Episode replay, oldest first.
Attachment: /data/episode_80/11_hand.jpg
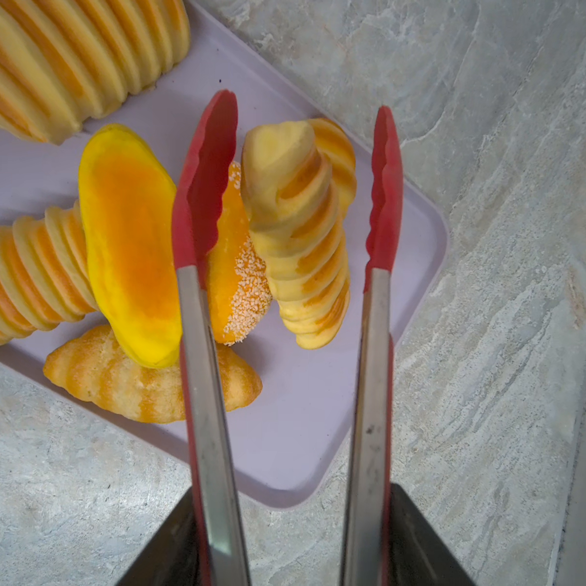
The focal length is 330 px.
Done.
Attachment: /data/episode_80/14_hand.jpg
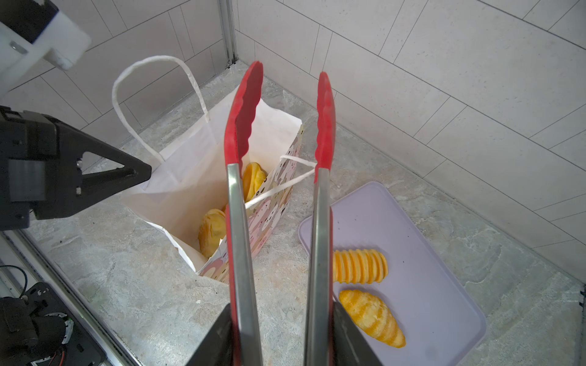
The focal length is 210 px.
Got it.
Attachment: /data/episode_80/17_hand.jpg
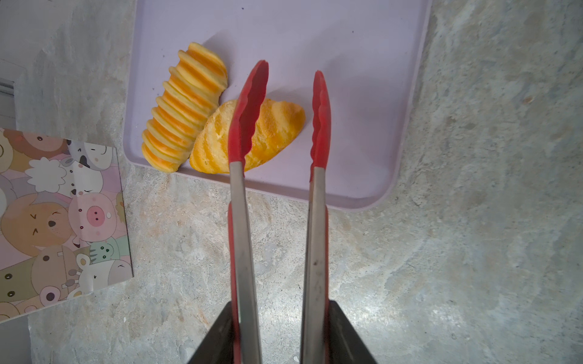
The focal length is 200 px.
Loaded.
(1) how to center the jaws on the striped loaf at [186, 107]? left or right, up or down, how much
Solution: 0.103 meters left and 0.068 meters up.
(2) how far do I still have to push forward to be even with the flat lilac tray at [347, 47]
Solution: It's 0.164 meters.
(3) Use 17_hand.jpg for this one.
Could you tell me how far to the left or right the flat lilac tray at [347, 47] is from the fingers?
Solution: Roughly 0.064 meters right for the flat lilac tray at [347, 47].
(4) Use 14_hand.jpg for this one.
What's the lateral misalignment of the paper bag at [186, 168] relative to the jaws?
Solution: Roughly 0.130 meters left.
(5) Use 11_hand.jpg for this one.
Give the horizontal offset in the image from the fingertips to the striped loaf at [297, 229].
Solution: 0.005 meters right to line up with the striped loaf at [297, 229].
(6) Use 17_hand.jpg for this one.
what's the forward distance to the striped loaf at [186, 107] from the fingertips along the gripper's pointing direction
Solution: Around 0.186 meters to go.
